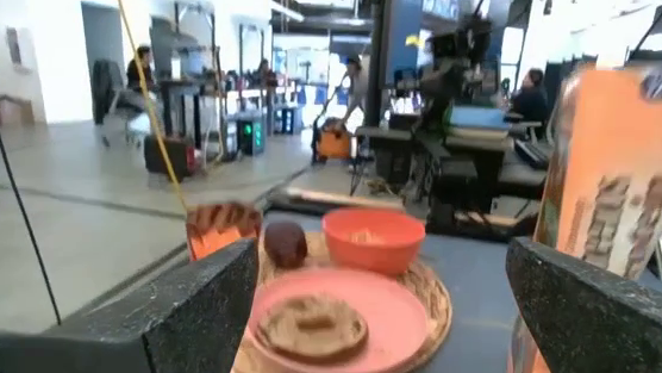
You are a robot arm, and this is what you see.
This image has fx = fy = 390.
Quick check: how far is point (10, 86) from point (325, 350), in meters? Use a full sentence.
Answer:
Measured in 3D, the distance from point (10, 86) to point (325, 350) is 6.612 meters.
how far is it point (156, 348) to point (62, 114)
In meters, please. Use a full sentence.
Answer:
From point (156, 348) to point (62, 114) it is 6.627 meters.
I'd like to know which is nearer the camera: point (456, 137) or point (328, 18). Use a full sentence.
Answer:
Checking point (456, 137) against point (328, 18), the one with less depth is point (456, 137).
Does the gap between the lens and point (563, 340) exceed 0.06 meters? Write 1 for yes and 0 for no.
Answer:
1
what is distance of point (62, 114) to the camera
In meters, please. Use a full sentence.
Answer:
Point (62, 114) sits 5.487 meters from the camera.
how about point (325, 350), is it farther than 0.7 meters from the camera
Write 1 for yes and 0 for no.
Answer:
0
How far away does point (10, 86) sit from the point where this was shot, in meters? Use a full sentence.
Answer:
The range from the camera to point (10, 86) is 5.263 meters.
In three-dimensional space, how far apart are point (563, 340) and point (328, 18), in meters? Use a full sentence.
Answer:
A string stretched from point (563, 340) to point (328, 18) would measure 5.185 meters.
